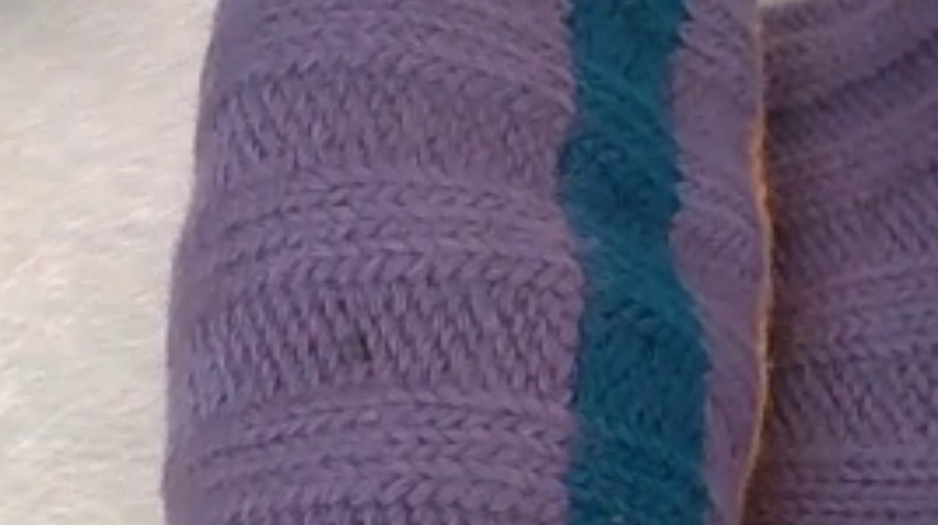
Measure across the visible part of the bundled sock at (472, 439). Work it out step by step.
Actual size ≈ 3.5 cm
Edges: (174, 424), (751, 454)
Size in the image = √((751 - 174)² + (454 - 424)²) = 578 px
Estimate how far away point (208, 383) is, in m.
0.079
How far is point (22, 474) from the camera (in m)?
0.122
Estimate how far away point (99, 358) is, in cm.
12.4
